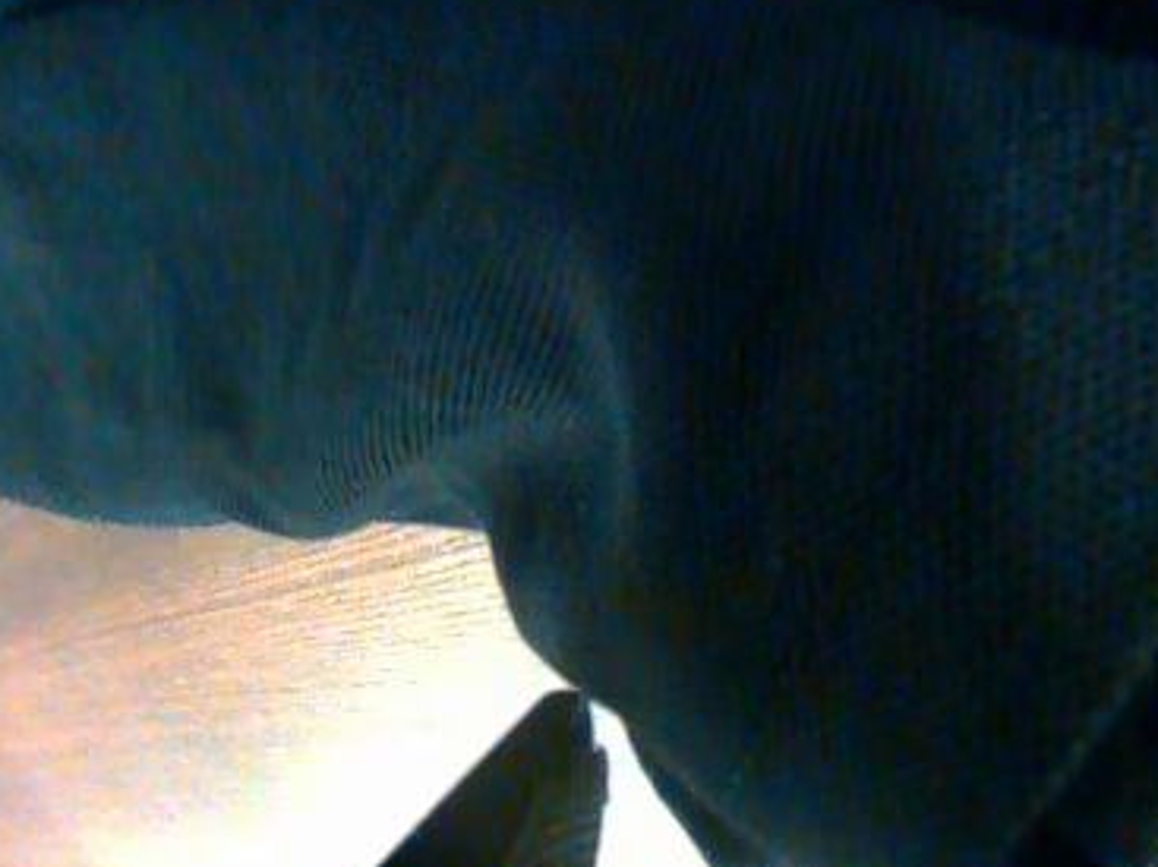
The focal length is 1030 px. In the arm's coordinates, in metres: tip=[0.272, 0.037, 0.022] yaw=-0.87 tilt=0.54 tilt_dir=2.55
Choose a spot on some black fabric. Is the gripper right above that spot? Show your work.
Black fabric: pixel (1020, 275)
Spot straight below the gripper: (878, 533)
Error right in the picture ≈ 0.017 m
Error up in the picture ≈ 0.051 m
Picture right, in the arm's axes = (cos(yaw), sin(yaw)) = (cos(-0.87), sin(-0.87)) = (0.645, -0.764)
Picture up, in the arm's axes = (-sin(yaw), cos(yaw)) = (0.764, 0.645)
Move = error right × picture right + error up × picture up = 0.017 × (0.645, -0.764) + 0.051 × (0.764, 0.645) = (0.050, 0.020) m
Target = tip + move = (0.272, 0.037) + (0.050, 0.020) = (0.322, 0.057) m
Length of the move = √(0.050² + 0.020²) = 0.054 m
Lined up (within 0.02 m)? 0.054 ≥ 0.02, so no
